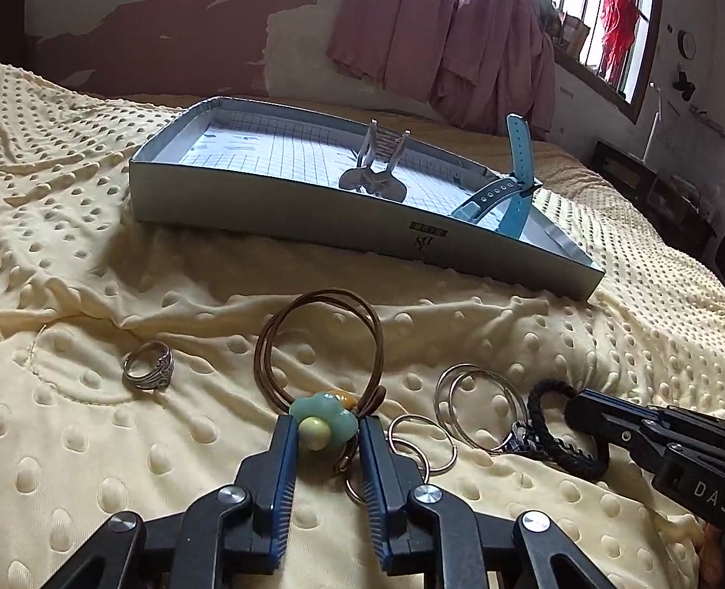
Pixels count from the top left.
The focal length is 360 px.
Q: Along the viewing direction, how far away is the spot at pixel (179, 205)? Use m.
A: about 0.163 meters
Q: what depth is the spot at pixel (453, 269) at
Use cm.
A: about 21.6 centimeters
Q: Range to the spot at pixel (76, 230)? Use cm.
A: about 15.4 centimeters
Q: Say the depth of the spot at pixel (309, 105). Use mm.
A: about 991 millimeters
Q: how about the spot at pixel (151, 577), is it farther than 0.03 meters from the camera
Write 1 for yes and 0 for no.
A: 1
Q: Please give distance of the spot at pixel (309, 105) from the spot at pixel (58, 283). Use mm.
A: about 1055 millimeters
